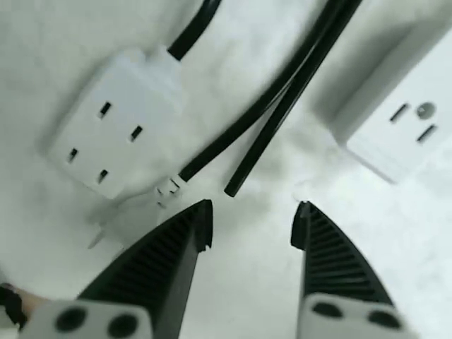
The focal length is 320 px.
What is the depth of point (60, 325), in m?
0.070
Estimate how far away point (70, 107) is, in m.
0.120
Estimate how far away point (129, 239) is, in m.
0.140
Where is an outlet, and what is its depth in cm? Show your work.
Position in the image: (129, 106)
Opposite edges: (82, 182), (165, 49)
Span in pixels = sqrt((165 - 82)^2 + (182 - 49)^2) = 157 px
Physical span: about 5.7 cm
Depth = focal length * physical span / span in pixels = 320 * 5.7 / 157 = 11.6 cm
